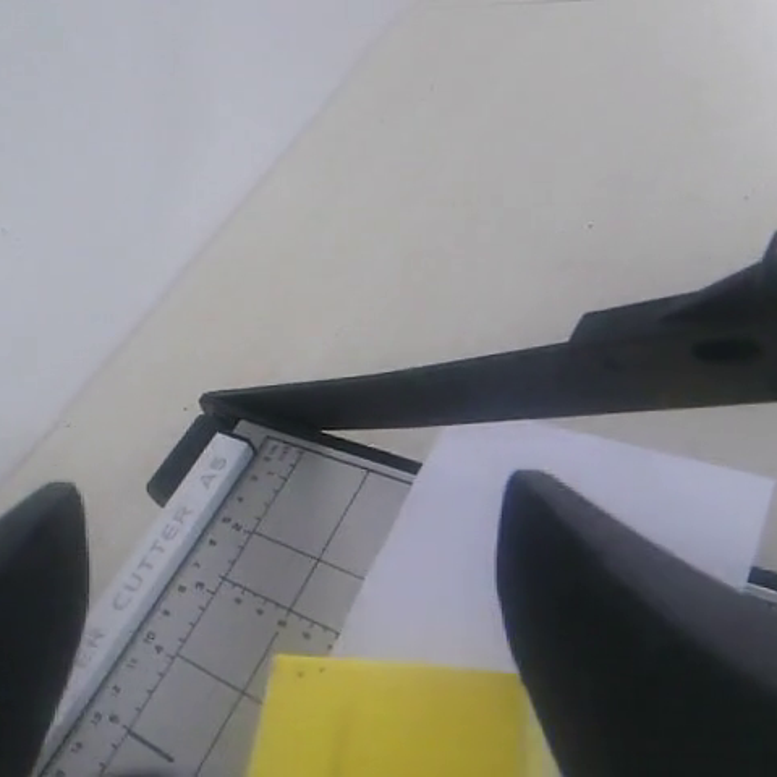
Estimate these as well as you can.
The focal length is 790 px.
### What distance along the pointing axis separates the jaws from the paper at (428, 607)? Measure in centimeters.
11.3 centimeters from the fingertips.

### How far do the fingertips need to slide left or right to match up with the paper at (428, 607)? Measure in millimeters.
42 millimeters right.

